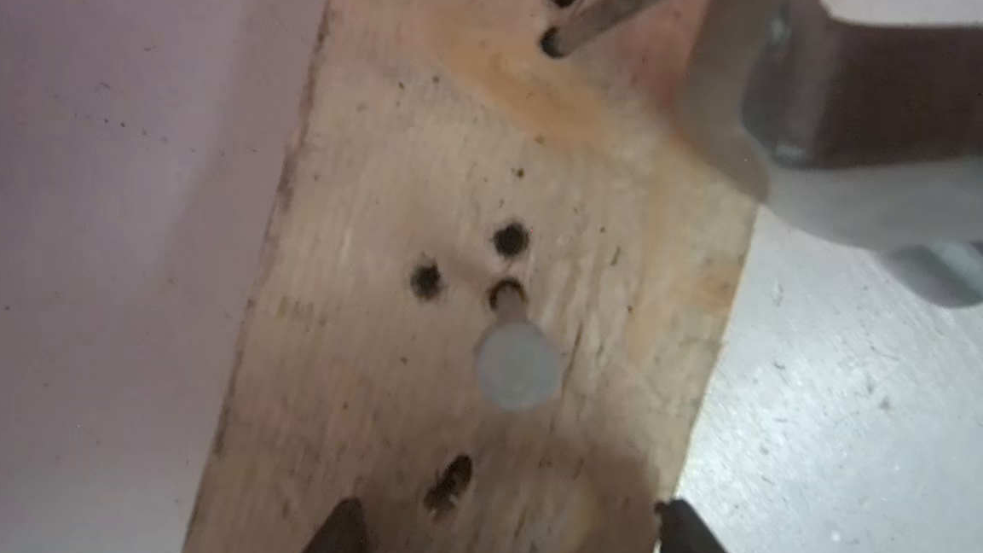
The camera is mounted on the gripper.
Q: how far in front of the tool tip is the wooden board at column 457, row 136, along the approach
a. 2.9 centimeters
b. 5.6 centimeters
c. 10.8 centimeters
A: a
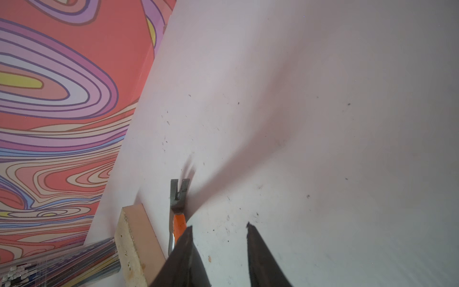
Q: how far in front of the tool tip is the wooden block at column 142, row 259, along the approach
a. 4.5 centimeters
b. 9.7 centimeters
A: b
